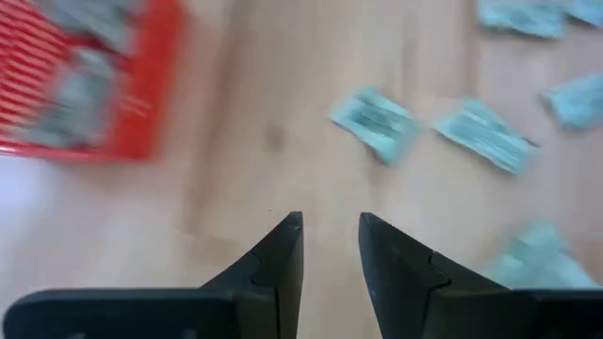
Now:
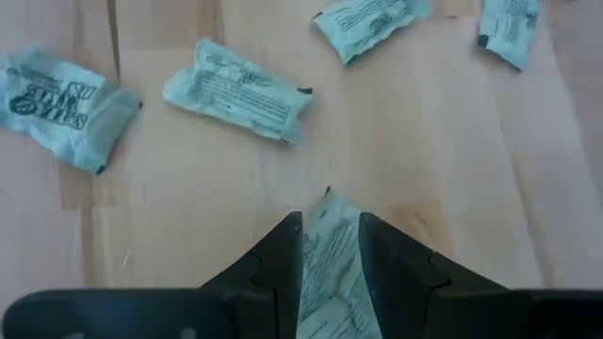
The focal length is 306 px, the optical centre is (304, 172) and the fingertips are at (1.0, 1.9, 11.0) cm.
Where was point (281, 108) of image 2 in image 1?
[517, 152]
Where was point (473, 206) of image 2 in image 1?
out of view
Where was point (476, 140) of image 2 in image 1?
out of view
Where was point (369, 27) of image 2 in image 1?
[588, 105]
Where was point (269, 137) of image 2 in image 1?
[504, 169]
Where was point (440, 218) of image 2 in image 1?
out of view
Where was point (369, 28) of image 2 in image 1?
[588, 105]
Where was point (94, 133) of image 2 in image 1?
[397, 141]
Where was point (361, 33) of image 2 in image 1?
[581, 108]
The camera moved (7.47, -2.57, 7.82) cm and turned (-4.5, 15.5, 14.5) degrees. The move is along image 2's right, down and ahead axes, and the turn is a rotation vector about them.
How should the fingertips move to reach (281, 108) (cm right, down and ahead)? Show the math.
In image 1: (517, 152)
Lens distortion: small
With the camera's turn undone = (517, 152) rotated by (4.5, -15.5, -14.5) degrees = (401, 95)
Shift in x = 401 - 281 = 120 px
Pixels from centre = 401 - 304 = 97 px
Depth = (focal length * move right - pixels from centre * move ahead) / shift = (306 * 7.47 - 97 * 7.82) / 120 = (2285.82 - 758.54) / 120 = 1527.28 / 120 = 12.7 cm
Right of the camera = (x - centre x) * depth / focal length = (281 - 304) * 12.7 / 306 = -1.0 cm
Down from the camera = (y - centre y) * depth / focal length = (108 - 172) * 12.7 / 306 = -2.7 cm
Offset = (right, down, depth) - fingertips = (-1.0, -2.7, 12.7) - (1.0, 1.9, 11.0) = (-2.0, -4.6, 1.7) cm
Would the fingertips close on that exact spot? no
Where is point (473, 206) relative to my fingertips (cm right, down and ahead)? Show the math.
In image 1: out of view, so can't triangulate
Depth: about 14.2 cm
Right of the camera = (x - centre x) * depth / focal length = (473 - 304) * 14.2 / 306 = 7.8 cm
Down from the camera = (y - centre y) * depth / focal length = (206 - 172) * 14.2 / 306 = 1.6 cm
Offset = (right, down, depth) - fingertips = (7.8, 1.6, 14.2) - (1.0, 1.9, 11.0) = (6.8, -0.3, 3.2) cm
Would the fingertips close on that exact spot? no
